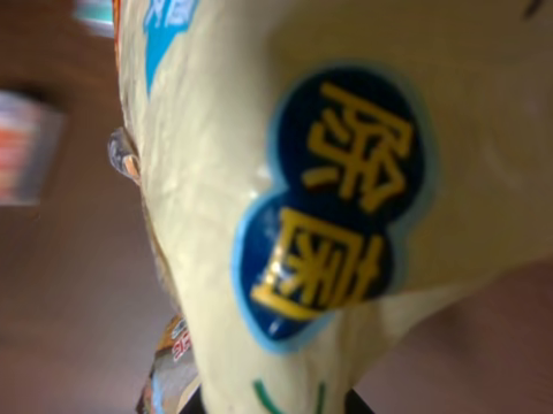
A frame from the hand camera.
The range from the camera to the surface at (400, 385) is 22.7 centimetres.
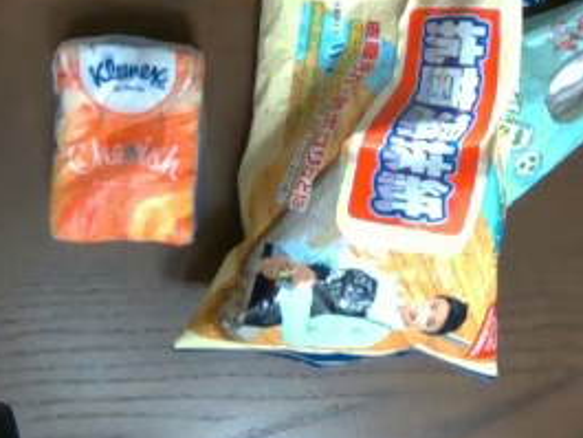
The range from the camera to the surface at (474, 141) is 24.4 centimetres.
